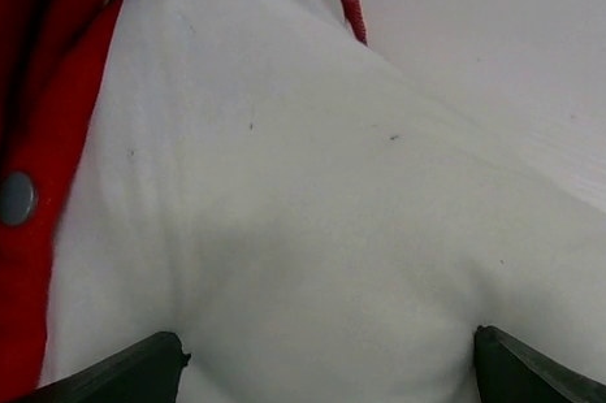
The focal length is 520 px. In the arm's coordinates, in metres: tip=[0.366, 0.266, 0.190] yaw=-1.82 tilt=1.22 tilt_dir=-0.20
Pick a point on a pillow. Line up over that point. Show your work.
Pillow: pixel (280, 206)
Spot straight below the gripper: (326, 340)
Gap right in the picture ≈ -0.012 m
Gap up in the picture ≈ 0.038 m
Picture right, in the arm's axes = (cos(yaw), sin(yaw)) = (cos(-1.82), sin(-1.82)) = (-0.247, -0.969)
Picture up, in the arm's axes = (-sin(yaw), cos(yaw)) = (0.969, -0.247)
Move = gap right * picture right + gap up * picture up = -0.012 * (-0.247, -0.969) + 0.038 * (0.969, -0.247) = (0.040, 0.002) m
New position = tip + move = (0.366, 0.266) + (0.040, 0.002) = (0.406, 0.268) m
Length of the move = sqrt(0.040^2 + 0.002^2) = 0.040 m
Lined up already (within 0.02 m)? 0.040 >= 0.02, so no
